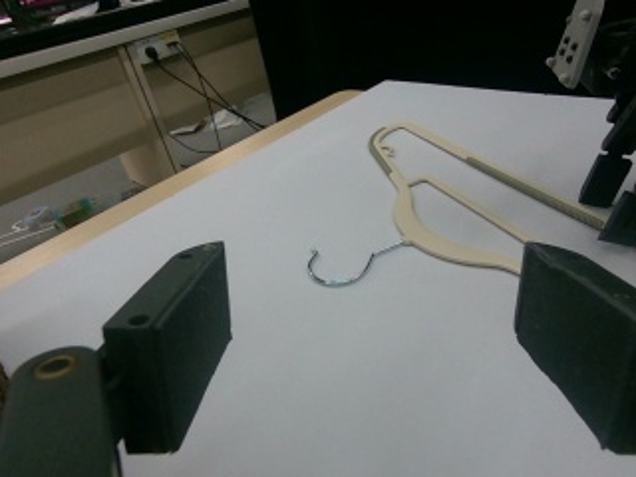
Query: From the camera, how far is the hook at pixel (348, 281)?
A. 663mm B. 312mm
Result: B
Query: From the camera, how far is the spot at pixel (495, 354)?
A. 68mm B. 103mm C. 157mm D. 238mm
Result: D
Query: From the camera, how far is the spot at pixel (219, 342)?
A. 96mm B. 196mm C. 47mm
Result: A
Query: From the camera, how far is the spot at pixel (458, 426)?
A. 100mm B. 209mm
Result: B
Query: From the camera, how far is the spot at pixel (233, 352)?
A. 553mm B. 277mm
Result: B
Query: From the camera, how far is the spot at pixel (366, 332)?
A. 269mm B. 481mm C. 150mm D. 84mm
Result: A
